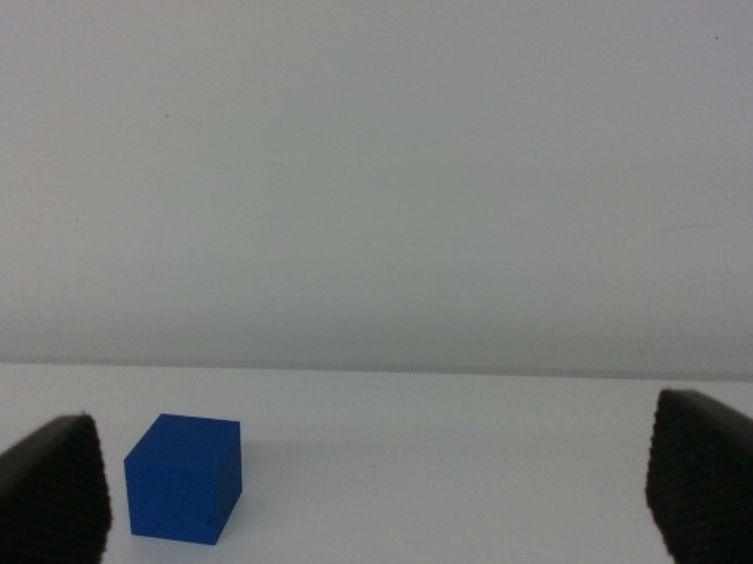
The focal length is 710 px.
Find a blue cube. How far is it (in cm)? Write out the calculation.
Pixel: (185, 459)
Edges: (126, 472), (240, 484)
Size in pixels = √((240 - 126)² + (484 - 472)²) = 115 px
True size ≈ 6.8 cm
Distance from the camera = focal length × true size / size in pixels = 710 × 6.8 / 115 = 42.0 cm
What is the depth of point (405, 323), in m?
0.64
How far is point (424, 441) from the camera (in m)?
0.51
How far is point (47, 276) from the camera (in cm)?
63.0
